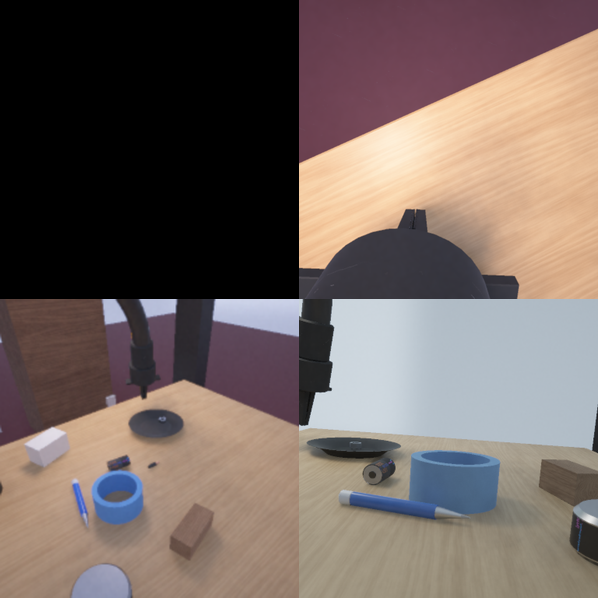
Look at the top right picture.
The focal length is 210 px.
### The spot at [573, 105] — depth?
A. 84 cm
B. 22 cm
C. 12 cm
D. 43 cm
B. 22 cm

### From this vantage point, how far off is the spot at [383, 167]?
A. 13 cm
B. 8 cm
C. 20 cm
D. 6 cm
C. 20 cm

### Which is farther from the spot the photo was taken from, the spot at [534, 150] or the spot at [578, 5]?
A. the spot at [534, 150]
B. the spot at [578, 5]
B. the spot at [578, 5]

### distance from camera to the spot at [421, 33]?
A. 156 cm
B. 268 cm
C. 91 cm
C. 91 cm

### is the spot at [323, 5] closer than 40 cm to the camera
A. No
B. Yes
A. No

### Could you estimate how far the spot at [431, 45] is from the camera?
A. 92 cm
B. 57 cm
A. 92 cm

